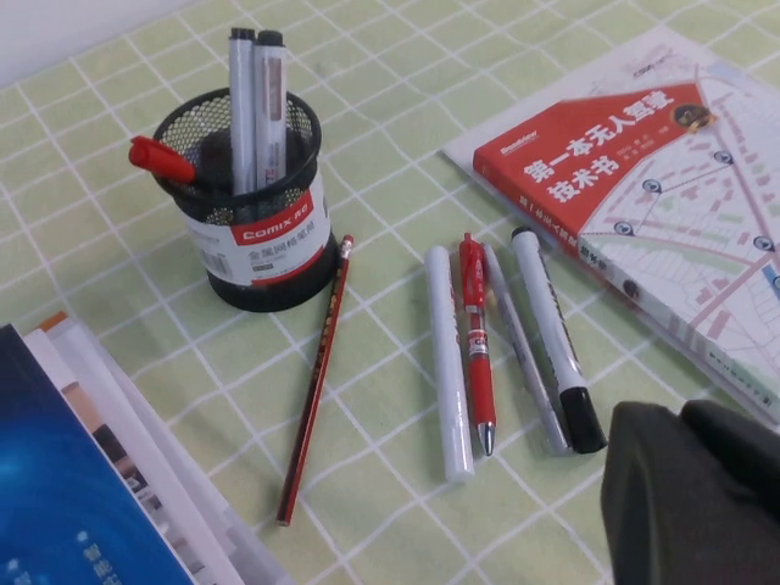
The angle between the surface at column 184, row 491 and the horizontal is 39°.
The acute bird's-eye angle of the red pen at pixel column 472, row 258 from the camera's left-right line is 90°.
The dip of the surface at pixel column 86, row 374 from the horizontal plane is 16°.
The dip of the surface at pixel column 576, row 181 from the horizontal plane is 1°.
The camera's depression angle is 53°.
